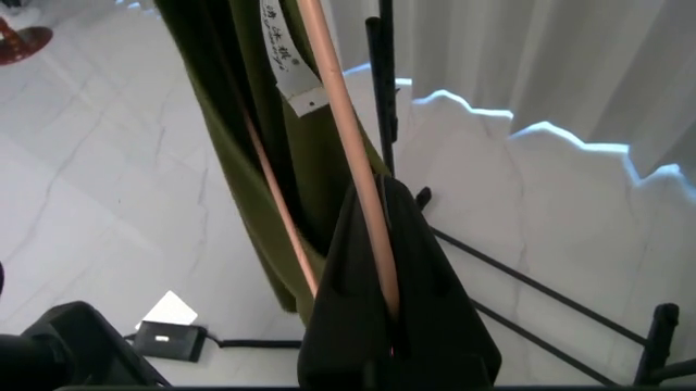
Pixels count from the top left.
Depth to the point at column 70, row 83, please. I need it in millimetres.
Around 1968 millimetres.
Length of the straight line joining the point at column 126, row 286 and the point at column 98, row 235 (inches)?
Around 11.4 inches.
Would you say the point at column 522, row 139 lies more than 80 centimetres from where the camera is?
Yes.
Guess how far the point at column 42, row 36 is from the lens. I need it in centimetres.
Around 232.7 centimetres.
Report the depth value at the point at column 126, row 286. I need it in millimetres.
Around 1202 millimetres.
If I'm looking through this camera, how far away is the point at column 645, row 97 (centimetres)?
Around 100.1 centimetres.
